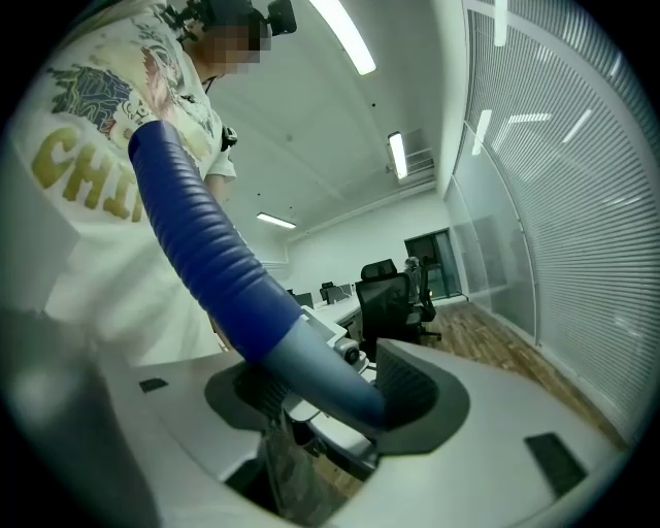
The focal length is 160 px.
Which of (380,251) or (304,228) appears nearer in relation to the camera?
(380,251)

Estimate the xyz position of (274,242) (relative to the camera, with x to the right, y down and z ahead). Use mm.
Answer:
(-2153, -711, 5459)

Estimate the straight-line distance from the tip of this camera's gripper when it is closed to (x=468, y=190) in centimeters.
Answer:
299.9

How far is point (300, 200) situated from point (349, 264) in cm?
246.2

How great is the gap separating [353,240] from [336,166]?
2.203 m

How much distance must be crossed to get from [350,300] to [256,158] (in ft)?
10.737

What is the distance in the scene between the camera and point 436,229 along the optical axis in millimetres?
3736

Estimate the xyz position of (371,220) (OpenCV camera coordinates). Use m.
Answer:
(1.152, -1.271, 4.523)

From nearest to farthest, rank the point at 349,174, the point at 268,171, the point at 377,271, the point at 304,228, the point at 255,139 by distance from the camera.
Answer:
the point at 377,271 → the point at 255,139 → the point at 268,171 → the point at 349,174 → the point at 304,228

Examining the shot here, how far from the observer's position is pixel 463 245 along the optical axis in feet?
9.362

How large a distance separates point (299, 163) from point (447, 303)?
497.8cm

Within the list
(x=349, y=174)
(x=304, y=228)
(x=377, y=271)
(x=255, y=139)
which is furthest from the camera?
(x=304, y=228)

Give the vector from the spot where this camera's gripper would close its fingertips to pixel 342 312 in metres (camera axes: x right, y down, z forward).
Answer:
(0.109, 0.502, 1.540)

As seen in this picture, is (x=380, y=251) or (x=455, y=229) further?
(x=380, y=251)

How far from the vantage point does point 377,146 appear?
2974 mm

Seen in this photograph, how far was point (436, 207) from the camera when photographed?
369.0 centimetres

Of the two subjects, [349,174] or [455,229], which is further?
[349,174]

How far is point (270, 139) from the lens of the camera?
2.305 meters

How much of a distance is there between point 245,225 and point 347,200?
3.315 m

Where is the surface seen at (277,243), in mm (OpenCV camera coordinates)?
(-2075, -685, 5575)

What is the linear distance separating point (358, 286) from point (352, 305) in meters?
0.449

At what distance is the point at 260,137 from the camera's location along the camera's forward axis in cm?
217.6

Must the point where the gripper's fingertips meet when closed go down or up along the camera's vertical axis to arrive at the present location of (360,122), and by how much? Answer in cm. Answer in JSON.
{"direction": "up", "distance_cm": 270.1}

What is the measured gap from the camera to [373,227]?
14.762 feet

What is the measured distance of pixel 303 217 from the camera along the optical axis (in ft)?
17.845

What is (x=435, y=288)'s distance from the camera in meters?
3.985

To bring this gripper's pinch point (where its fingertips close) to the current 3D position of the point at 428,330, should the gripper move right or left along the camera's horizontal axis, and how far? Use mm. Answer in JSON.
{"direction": "right", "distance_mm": 1649}
